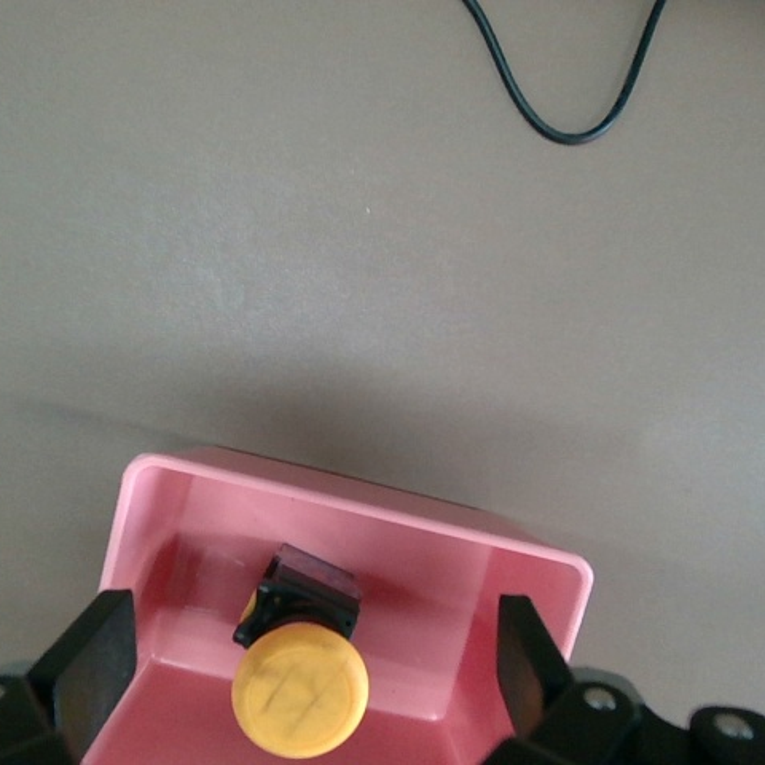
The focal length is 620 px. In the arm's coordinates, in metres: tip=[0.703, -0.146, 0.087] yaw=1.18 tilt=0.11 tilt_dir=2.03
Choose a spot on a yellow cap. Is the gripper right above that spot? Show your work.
Yellow cap: at (300, 689)
Going straight down, the gripper lands at: (318, 525)
Error right in the picture ≈ -0.006 m
Error up in the picture ≈ -0.026 m
Picture right, in the arm's axes = (cos(yaw), sin(yaw)) = (cos(1.18), sin(1.18)) = (0.381, 0.925)
Picture up, in the arm's axes = (-sin(yaw), cos(yaw)) = (-0.925, 0.381)
Move = error right × picture right + error up × picture up = -0.006 × (0.381, 0.925) + (-0.026) × (-0.925, 0.381) = (0.022, -0.015) m
Target = tip + move = (0.703, -0.146) + (0.022, -0.015) = (0.725, -0.161) m
Length of the move = √(0.022² + (-0.015)²) = 0.027 m
Lined up (within 0.02 m)? 0.027 ≥ 0.02, so no
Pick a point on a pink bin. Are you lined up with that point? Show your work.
Pink bin: at (204, 518)
Going straight down, the gripper lands at: (318, 525)
Error right in the picture ≈ -0.046 m
Error up in the picture ≈ 0.004 m
Picture right, in the arm's axes = (cos(yaw), sin(yaw)) = (cos(1.18), sin(1.18)) = (0.381, 0.925)
Picture up, in the arm's axes = (-sin(yaw), cos(yaw)) = (-0.925, 0.381)
Move = error right × picture right + error up × picture up = -0.046 × (0.381, 0.925) + 0.004 × (-0.925, 0.381) = (-0.021, -0.041) m
Target = tip + move = (0.703, -0.146) + (-0.021, -0.041) = (0.682, -0.187) m
Length of the move = √((-0.021)² + (-0.041)²) = 0.046 m
Lined up (within 0.02 m)? 0.046 ≥ 0.02, so no
